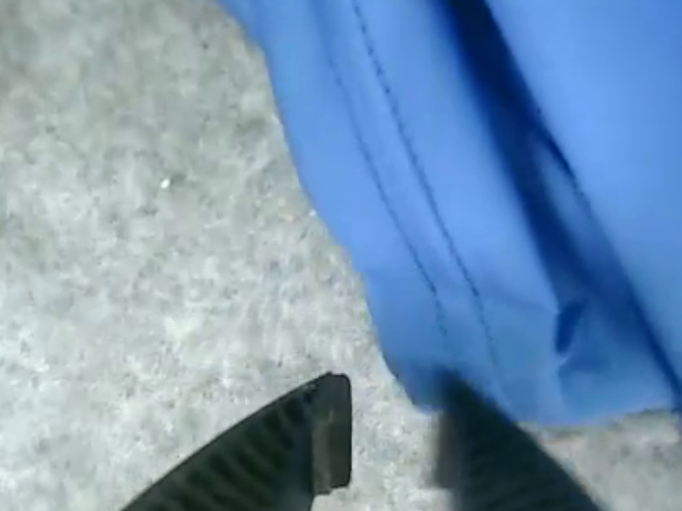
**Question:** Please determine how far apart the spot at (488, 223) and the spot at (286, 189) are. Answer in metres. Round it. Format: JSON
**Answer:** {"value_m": 0.04}

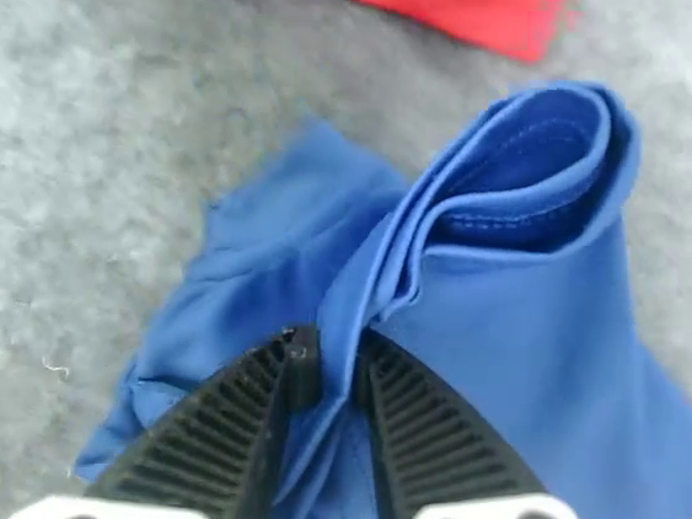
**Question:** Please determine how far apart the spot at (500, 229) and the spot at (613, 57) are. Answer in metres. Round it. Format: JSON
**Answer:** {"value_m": 0.09}

